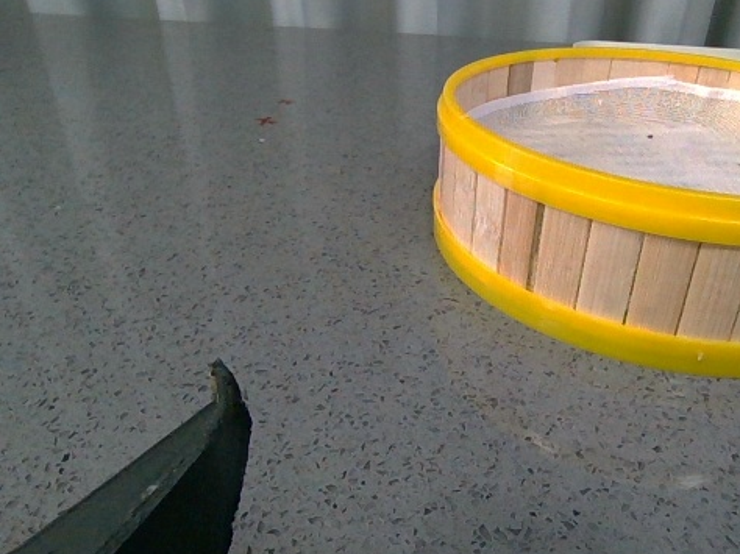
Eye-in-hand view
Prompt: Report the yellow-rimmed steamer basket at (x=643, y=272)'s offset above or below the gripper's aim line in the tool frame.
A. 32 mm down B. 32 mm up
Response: A

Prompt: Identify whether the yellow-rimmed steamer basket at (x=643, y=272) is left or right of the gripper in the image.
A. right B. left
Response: A

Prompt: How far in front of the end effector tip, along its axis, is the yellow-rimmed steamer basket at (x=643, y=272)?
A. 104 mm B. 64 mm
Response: A

